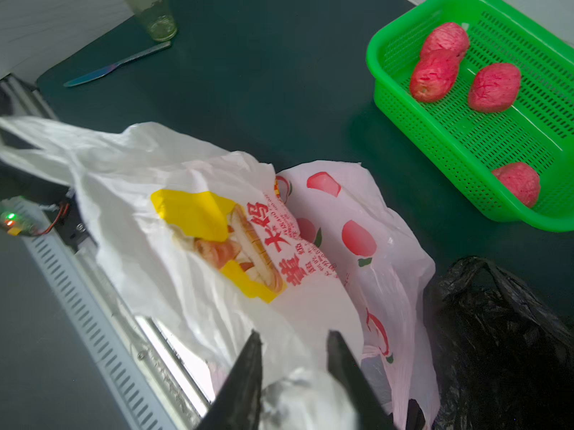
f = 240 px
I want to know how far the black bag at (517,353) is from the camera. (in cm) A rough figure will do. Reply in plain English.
From the viewpoint of this photo, the black bag at (517,353) is 29 cm away.

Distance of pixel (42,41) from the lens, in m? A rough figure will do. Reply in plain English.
The range from the camera to pixel (42,41) is 0.49 m.

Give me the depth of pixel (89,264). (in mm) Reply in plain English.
Seen from the camera, pixel (89,264) lies at a depth of 390 mm.

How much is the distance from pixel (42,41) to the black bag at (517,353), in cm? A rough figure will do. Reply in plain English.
The black bag at (517,353) lies at a distance from pixel (42,41) of about 93 cm.

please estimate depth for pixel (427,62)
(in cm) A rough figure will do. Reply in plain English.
Pixel (427,62) lies at roughly 41 cm from the camera.

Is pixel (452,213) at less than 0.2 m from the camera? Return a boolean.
False

